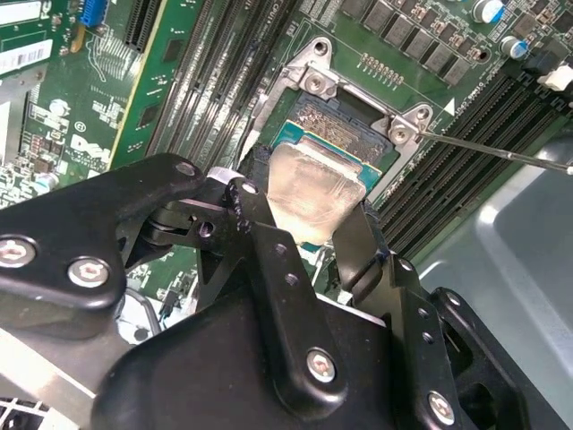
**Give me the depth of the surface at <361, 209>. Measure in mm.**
146 mm

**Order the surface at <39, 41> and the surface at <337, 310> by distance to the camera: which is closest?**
the surface at <337, 310>

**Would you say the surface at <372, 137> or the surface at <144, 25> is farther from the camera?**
the surface at <372, 137>

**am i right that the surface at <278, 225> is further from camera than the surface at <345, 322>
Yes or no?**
yes

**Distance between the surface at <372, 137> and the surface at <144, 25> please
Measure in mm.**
107 mm

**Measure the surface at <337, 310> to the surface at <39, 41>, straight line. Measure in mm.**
128 mm

